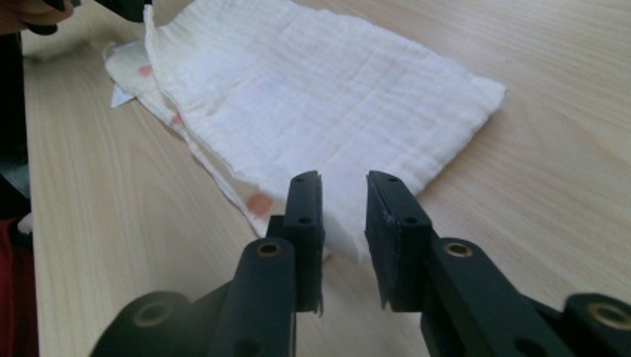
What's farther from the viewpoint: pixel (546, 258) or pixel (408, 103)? Pixel (408, 103)
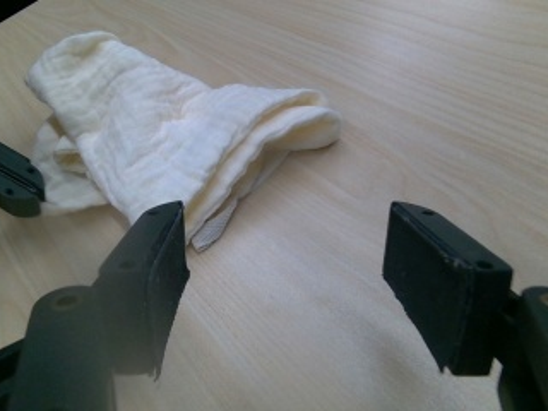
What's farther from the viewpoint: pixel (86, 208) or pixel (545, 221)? Pixel (86, 208)
